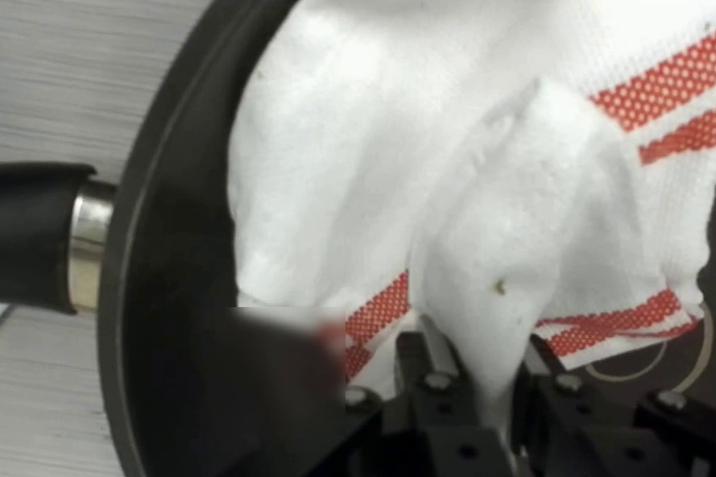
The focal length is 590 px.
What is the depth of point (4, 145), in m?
0.20
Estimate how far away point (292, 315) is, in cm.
16.3
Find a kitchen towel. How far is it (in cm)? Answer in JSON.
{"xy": [483, 139], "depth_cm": 13.7}
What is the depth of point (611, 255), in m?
0.15
